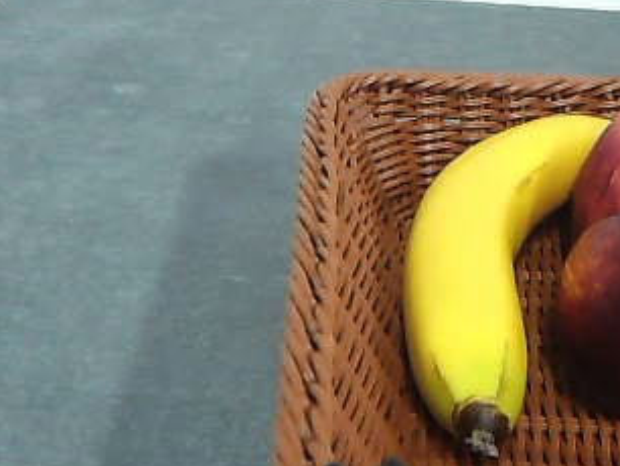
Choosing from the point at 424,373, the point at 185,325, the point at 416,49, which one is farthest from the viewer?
the point at 416,49

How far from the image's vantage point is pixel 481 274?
28.5 centimetres

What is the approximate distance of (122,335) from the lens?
0.334 meters

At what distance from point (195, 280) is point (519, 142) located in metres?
0.138

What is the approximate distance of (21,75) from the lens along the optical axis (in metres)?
0.540

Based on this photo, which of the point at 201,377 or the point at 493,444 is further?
the point at 201,377

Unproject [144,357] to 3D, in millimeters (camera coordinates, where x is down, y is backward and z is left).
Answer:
(44, -324, 57)

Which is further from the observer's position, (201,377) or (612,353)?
(201,377)

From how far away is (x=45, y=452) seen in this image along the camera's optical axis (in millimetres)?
283

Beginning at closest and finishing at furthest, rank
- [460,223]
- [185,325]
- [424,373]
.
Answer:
1. [424,373]
2. [460,223]
3. [185,325]

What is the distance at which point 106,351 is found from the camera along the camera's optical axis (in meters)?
0.325

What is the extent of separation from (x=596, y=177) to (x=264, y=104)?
233mm

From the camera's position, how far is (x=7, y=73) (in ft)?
1.781

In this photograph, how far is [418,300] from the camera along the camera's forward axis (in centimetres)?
28.2

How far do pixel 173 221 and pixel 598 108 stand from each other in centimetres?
18.9

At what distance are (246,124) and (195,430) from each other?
0.768 feet

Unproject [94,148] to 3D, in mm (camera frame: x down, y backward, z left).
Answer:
(-41, -461, 105)

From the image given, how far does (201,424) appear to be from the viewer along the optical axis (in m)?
0.295

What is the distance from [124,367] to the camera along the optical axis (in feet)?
1.043

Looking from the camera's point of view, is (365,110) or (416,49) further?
(416,49)

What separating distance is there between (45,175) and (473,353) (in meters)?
0.253

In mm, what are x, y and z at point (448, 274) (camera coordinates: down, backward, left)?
(13, -286, -44)
